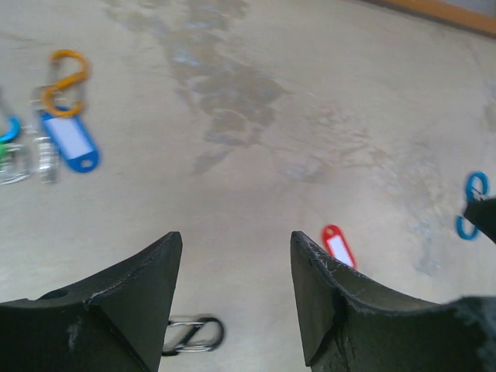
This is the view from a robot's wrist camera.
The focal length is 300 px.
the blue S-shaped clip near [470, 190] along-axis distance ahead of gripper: 15 centimetres
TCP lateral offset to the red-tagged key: 8 centimetres to the right
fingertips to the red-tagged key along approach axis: 6 centimetres
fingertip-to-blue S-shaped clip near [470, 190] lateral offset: 27 centimetres to the right
